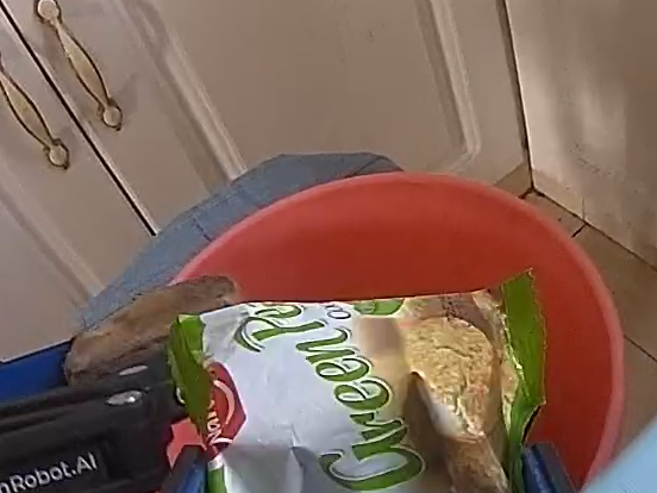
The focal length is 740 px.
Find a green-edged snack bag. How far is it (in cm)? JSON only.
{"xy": [342, 423], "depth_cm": 11.8}
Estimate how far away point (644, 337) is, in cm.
78.7
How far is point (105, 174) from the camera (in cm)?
56.0
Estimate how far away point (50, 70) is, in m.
0.483
